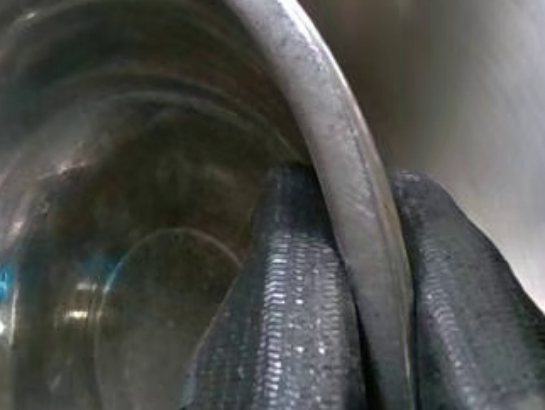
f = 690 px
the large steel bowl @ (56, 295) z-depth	16 cm
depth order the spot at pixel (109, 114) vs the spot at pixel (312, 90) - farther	the spot at pixel (109, 114)
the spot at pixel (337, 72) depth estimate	7 cm
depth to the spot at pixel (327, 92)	7 cm
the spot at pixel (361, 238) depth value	7 cm
